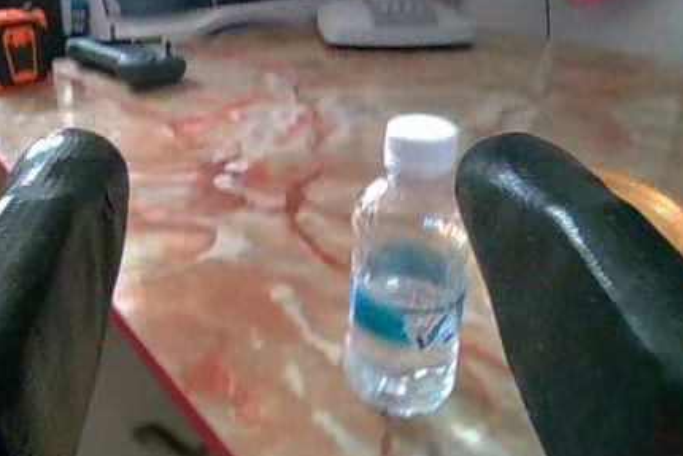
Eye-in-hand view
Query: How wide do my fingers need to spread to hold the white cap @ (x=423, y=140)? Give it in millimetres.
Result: 30 millimetres
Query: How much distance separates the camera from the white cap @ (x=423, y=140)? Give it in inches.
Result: 10.6 inches
